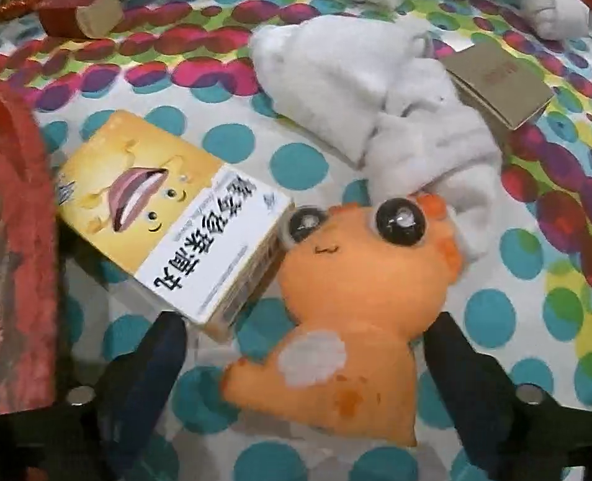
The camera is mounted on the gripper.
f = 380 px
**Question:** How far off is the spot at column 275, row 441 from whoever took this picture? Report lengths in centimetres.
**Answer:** 11.6 cm.

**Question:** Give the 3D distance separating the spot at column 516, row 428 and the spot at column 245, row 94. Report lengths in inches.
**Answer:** 7.0 in.

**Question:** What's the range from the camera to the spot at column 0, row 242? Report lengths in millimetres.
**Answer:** 143 mm.

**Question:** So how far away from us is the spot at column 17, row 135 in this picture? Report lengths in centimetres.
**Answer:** 12.3 cm.

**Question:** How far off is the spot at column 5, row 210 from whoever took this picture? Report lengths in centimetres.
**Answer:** 15.0 cm.

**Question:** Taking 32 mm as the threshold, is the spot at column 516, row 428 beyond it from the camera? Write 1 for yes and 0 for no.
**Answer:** 1

